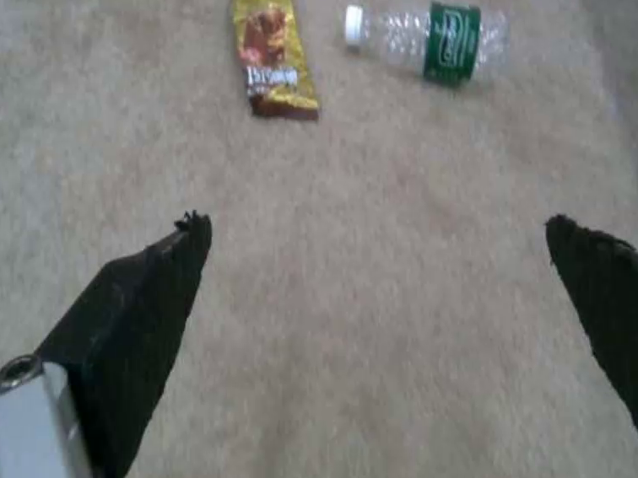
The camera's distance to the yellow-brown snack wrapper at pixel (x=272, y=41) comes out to 437 millimeters.
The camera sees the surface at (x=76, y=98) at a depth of 388 millimeters.
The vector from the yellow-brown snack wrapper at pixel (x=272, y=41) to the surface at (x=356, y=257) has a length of 214 millimeters.
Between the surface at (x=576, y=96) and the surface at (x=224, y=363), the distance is 462 millimeters.
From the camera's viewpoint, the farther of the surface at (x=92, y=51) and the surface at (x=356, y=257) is the surface at (x=92, y=51).
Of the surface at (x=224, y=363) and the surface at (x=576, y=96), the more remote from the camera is the surface at (x=576, y=96).
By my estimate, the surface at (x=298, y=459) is 260 millimeters from the camera.
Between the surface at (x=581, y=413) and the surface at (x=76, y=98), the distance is 470 millimeters.
